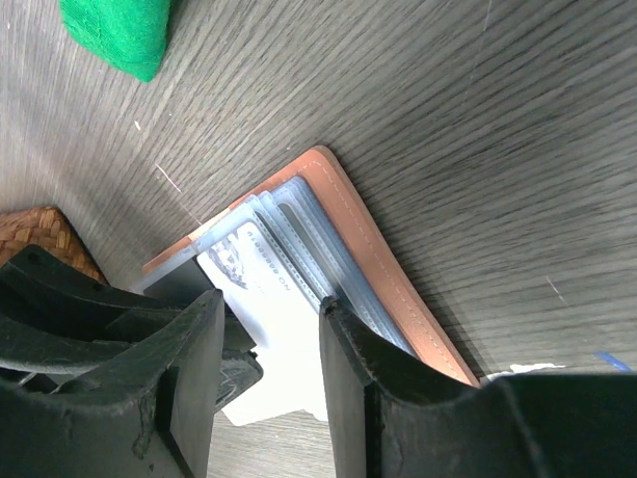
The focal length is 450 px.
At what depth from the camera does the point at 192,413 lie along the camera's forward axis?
92mm

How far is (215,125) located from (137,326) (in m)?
0.101

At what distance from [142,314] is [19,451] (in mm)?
168

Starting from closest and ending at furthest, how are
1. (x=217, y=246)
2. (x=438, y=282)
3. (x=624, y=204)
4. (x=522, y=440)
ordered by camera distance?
1. (x=522, y=440)
2. (x=624, y=204)
3. (x=438, y=282)
4. (x=217, y=246)

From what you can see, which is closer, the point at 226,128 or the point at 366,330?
the point at 366,330

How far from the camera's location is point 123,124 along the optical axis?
0.188 meters

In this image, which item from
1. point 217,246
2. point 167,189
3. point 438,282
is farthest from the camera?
point 167,189

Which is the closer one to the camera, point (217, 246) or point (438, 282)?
point (438, 282)

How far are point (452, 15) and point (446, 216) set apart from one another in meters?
0.048

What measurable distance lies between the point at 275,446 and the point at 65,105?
23.8 centimetres

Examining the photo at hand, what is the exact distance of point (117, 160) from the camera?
0.682ft

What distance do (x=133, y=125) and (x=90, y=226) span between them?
12.1 centimetres

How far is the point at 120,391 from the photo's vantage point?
0.066 m

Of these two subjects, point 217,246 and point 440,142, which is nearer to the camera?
point 440,142

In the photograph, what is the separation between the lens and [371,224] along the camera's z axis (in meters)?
0.133

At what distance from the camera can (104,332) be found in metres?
0.196

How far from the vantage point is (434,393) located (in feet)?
0.235

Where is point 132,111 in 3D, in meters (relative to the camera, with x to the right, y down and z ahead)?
(-0.076, -0.052, 0.178)

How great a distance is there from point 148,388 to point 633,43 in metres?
0.098

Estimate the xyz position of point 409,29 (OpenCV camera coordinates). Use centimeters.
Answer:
(1.9, -4.5, 9.9)

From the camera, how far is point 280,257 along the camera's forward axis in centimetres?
15.5

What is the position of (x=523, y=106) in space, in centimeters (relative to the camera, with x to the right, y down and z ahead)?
(4.1, -2.7, 9.5)

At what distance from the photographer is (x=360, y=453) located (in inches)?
2.98
